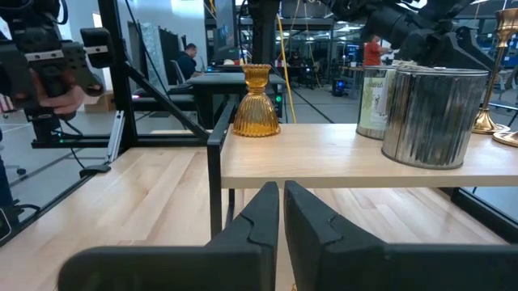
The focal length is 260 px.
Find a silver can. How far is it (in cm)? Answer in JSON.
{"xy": [434, 107], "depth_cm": 23.9}
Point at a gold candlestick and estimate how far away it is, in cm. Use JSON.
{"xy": [486, 128], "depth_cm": 37.3}
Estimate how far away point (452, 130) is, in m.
0.242
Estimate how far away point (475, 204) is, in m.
0.448
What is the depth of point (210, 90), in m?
1.114
